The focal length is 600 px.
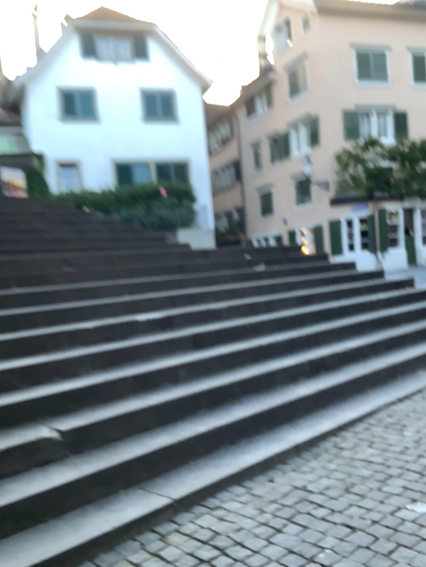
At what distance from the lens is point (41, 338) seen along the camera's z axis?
4312 millimetres

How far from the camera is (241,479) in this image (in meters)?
3.24

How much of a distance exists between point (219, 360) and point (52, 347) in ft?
4.21

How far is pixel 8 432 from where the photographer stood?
3194mm

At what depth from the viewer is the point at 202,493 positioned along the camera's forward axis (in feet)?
10.0

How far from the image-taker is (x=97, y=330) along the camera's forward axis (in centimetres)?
476

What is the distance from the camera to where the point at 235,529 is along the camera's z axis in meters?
2.68

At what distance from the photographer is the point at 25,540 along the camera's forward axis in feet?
8.33

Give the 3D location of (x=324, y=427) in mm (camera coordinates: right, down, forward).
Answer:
(740, 958, 3941)

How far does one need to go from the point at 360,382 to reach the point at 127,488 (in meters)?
2.48

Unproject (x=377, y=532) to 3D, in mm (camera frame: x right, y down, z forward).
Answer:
(712, 1084, 2562)

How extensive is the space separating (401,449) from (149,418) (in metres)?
1.54

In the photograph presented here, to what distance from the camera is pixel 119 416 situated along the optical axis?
3629 mm

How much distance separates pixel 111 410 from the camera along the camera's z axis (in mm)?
3593

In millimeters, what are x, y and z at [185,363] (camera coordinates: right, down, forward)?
(-205, 608, 4498)
